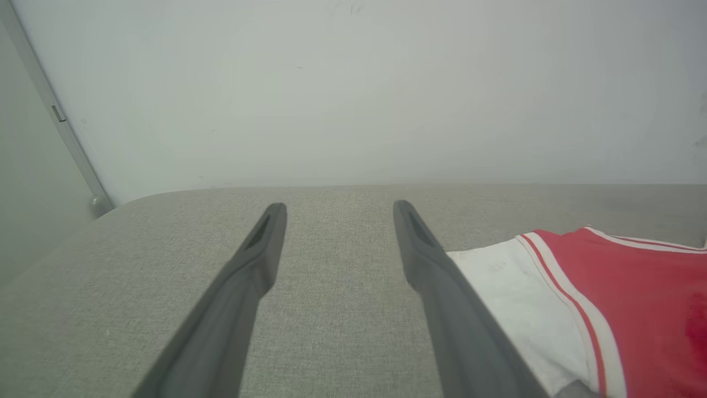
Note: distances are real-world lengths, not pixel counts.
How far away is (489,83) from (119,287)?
2.059 feet

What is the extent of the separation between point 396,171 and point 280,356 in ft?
1.553

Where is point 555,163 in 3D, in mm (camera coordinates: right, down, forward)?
(449, -55, 583)

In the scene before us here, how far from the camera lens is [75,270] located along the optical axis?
0.902 ft

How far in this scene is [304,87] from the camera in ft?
1.745

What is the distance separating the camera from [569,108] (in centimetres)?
52.7

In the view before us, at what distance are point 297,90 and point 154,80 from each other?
0.294 meters

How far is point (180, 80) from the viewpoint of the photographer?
53.7 cm

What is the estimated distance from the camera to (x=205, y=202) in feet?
1.318

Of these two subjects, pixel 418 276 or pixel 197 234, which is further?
pixel 197 234

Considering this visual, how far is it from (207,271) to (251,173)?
1.298 feet

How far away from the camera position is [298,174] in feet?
2.051

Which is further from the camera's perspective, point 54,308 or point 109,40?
point 109,40

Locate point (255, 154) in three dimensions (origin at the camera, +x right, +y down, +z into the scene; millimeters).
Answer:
(-215, -78, 606)

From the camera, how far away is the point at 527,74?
50.1cm

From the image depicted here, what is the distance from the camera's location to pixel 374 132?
0.569 metres

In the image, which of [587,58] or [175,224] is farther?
[587,58]

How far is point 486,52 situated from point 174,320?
0.597 meters

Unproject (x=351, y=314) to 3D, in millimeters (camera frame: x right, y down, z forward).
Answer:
(-1, 100, 215)

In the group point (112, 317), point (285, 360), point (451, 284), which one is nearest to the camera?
point (451, 284)

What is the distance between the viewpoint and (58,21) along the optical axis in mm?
486

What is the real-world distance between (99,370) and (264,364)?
12.3 cm

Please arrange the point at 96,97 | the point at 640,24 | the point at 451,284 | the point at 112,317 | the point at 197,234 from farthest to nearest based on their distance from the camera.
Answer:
the point at 96,97, the point at 640,24, the point at 197,234, the point at 112,317, the point at 451,284
